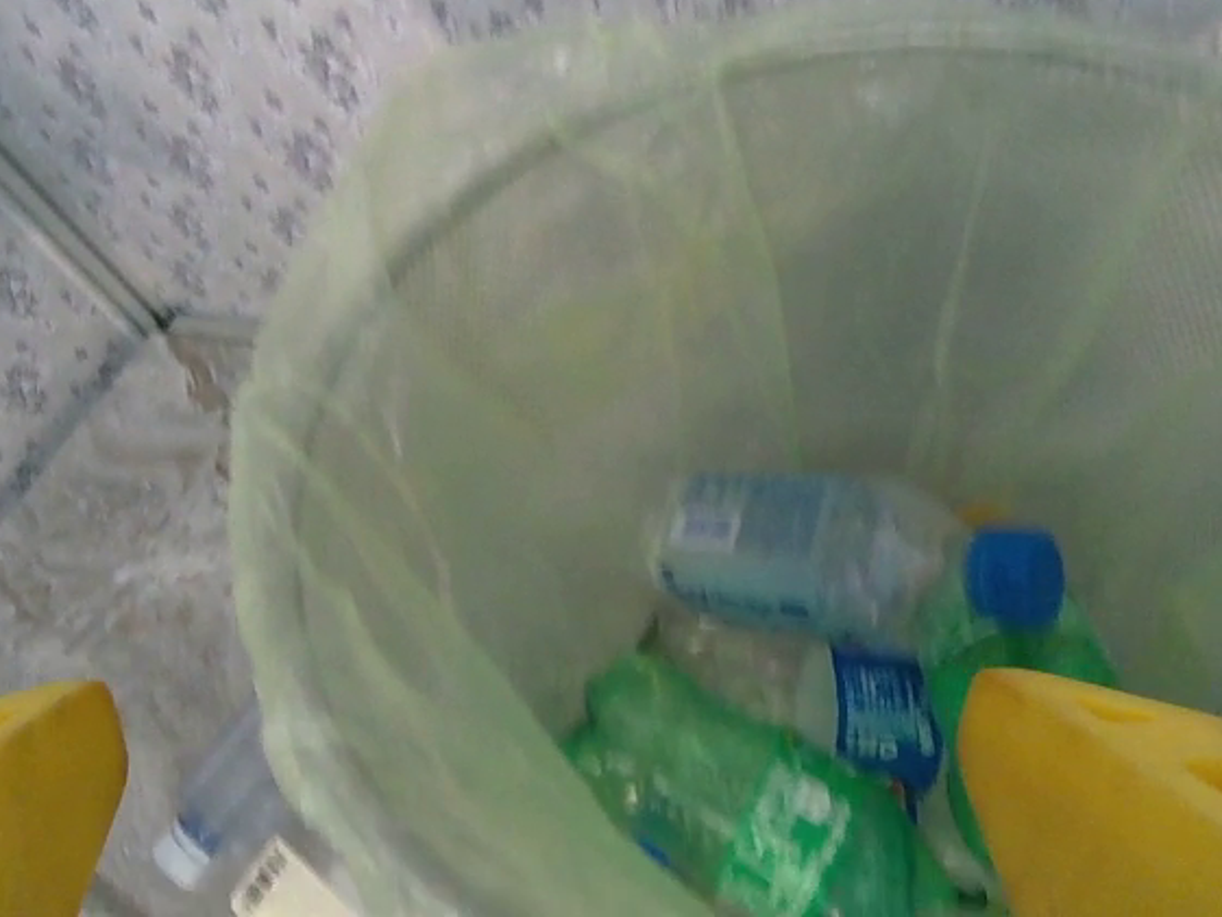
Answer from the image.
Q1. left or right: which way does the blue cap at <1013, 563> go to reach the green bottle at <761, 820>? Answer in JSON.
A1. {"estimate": "left"}

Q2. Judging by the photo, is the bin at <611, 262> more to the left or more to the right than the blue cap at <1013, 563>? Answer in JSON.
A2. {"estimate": "left"}

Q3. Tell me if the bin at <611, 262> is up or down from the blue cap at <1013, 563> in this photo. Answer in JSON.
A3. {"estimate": "up"}

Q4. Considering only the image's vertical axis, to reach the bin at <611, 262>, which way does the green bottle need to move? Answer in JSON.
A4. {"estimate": "up"}

